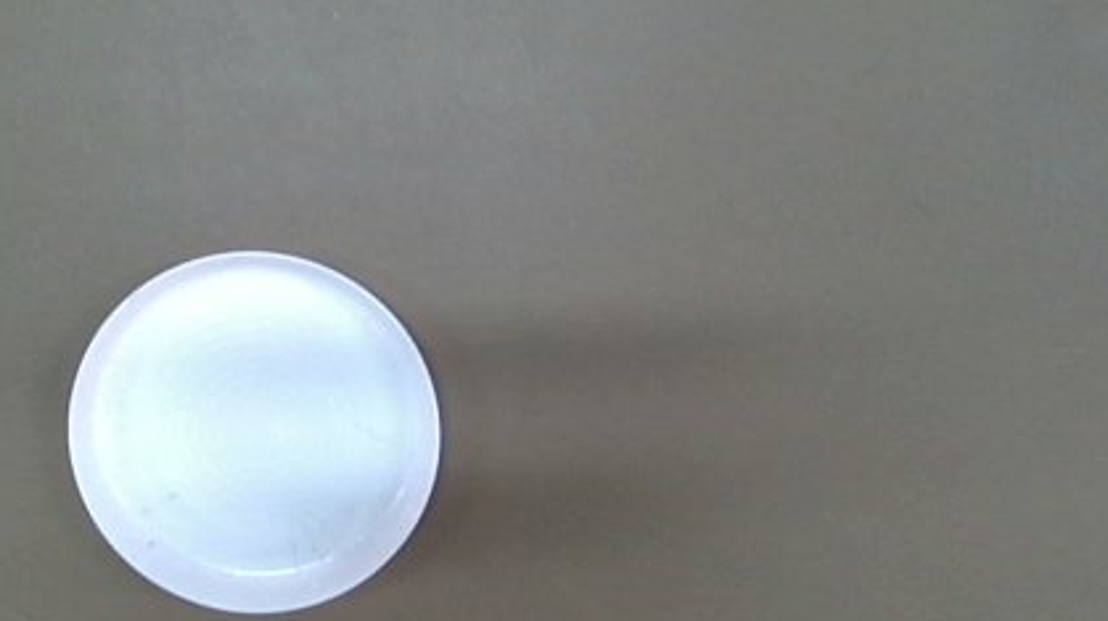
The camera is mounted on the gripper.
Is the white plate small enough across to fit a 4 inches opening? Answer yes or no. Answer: No.
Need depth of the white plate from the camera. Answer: Judging by eye, the white plate is 20.7 inches from the camera.
